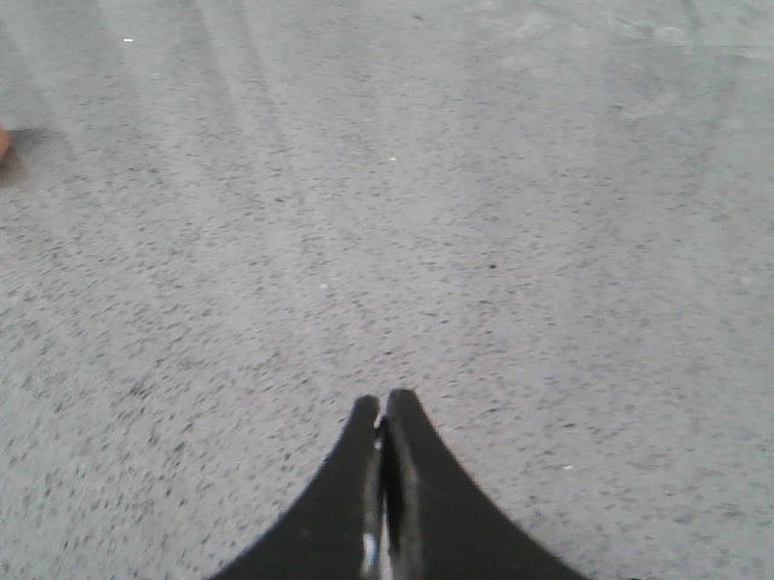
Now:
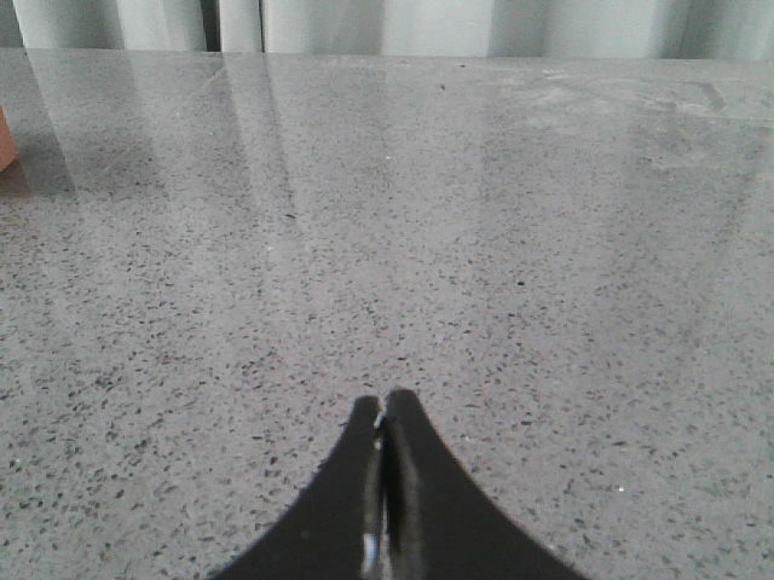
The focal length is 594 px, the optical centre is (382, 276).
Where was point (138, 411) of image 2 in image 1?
[171, 417]
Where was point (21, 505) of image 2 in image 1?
[92, 506]
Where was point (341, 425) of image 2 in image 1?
[340, 422]
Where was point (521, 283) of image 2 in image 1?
[493, 266]
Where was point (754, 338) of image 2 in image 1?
[691, 313]
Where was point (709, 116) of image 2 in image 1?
[685, 44]
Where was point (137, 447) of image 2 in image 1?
[175, 451]
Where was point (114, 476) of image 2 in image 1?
[161, 477]
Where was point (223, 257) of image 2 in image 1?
[222, 253]
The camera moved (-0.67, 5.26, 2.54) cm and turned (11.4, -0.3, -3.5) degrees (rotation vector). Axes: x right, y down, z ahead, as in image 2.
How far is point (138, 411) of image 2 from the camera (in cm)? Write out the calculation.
Same point in image 1: (171, 417)
Lens distortion: small
Without the rotation = (171, 417) rotated by (-11.4, 0.3, 3.5) degrees = (148, 535)
Parallax in y = 535 − 411 = 124 px
Pixels from centre = 535 − 276 = 259 px
Depth = (focal length × move down − pixels from centre × move ahead) / parallax = (594 × 5.26 − 259 × 2.54) / 124 = (3124.44 − 657.86) / 124 = 2466.58 / 124 = 19.9 cm
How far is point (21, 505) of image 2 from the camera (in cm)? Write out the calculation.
Same point in image 1: (92, 506)
Lens distortion: small
Without the rotation = (92, 506) rotated by (-11.4, 0.3, 3.5) degrees = (48, 633)
Parallax in y = 633 − 505 = 128 px
Pixels from centre = 633 − 276 = 357 px
Depth = (focal length × move down − pixels from centre × move ahead) / parallax = (594 × 5.26 − 357 × 2.54) / 128 = (3124.44 − 906.78) / 128 = 2217.66 / 128 = 17.3 cm
